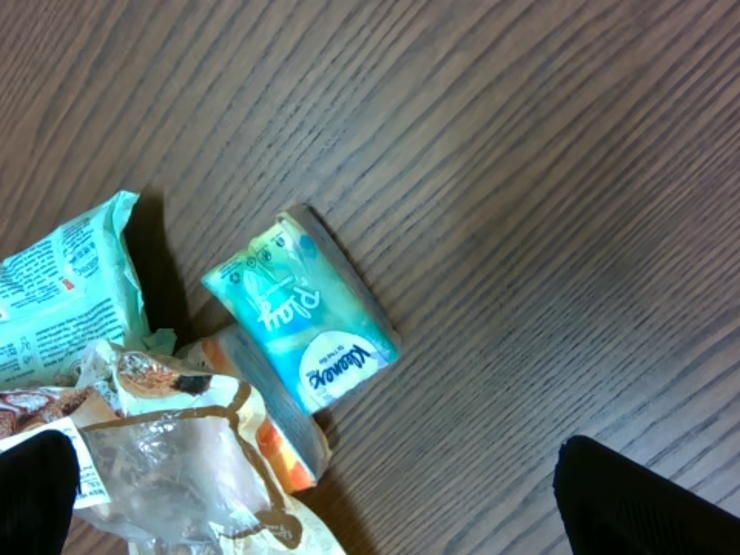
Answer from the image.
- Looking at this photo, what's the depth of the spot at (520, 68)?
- 20.1 centimeters from the camera.
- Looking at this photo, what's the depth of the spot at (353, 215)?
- 21.7 centimeters from the camera.
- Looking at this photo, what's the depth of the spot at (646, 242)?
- 20.9 centimeters from the camera.
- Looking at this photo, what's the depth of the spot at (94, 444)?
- 18.9 centimeters from the camera.
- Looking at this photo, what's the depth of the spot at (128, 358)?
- 18.1 centimeters from the camera.
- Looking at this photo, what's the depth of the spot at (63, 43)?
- 21.6 centimeters from the camera.
